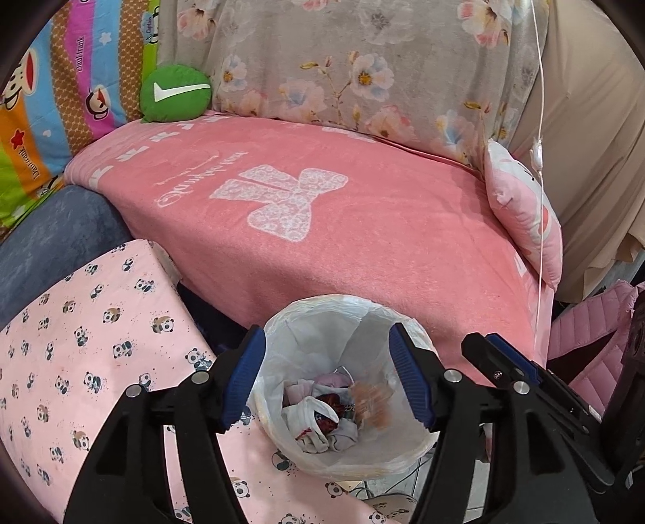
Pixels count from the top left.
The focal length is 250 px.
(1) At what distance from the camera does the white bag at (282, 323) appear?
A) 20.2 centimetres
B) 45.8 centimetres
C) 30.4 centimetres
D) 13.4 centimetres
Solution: C)
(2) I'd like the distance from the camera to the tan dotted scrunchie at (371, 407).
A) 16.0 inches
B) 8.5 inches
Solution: A)
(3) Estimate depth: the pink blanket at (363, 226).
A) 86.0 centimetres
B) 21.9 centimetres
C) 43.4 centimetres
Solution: C)
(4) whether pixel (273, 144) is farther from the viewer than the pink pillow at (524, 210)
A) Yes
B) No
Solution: A)
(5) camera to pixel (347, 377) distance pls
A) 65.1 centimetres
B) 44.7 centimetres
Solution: B)
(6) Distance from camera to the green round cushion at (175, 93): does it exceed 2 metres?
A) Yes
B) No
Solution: B)
